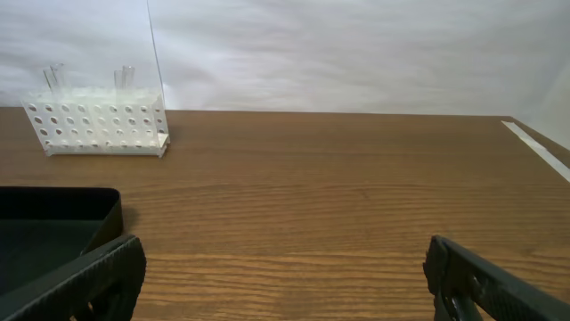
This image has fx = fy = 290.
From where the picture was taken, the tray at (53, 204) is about 12.6 inches away.
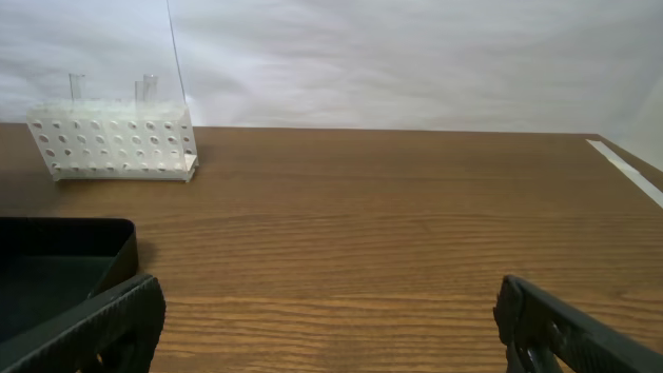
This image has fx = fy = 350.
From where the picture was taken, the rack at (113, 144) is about 17.0 inches away.
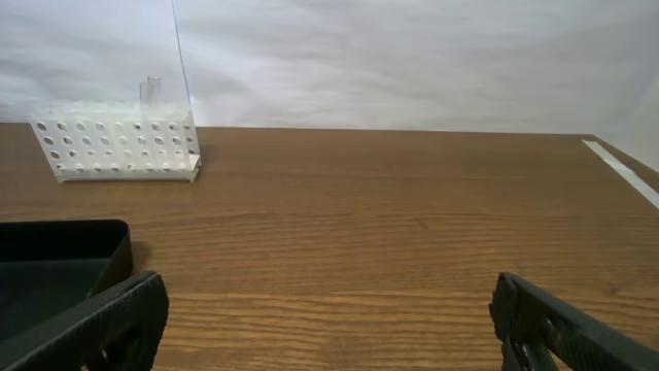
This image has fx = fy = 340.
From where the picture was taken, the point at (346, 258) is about 13.8 inches away.
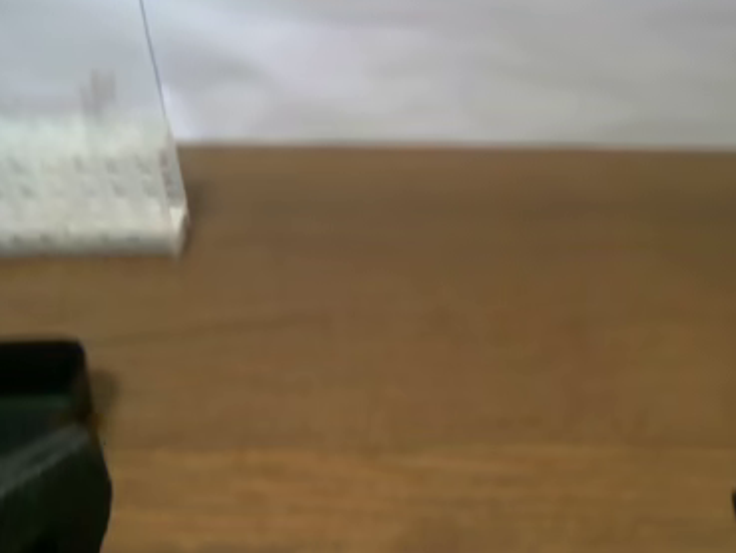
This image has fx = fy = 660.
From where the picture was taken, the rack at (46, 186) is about 19.7 inches away.
